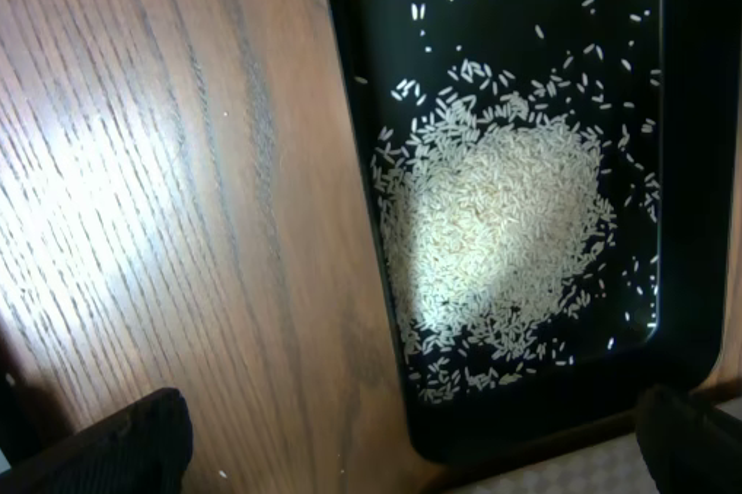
Tell me the sideways offset of the black tray at (470, 427) relative to the end effector. -> right by 0.036 meters
fingertips to the black tray at (470, 427), forward component along the gripper's pointing direction only? -> approx. 0.134 meters
Does the robot need to move its hand up or down, as its camera sees things, to point at the black tray at (470, 427)? -> down
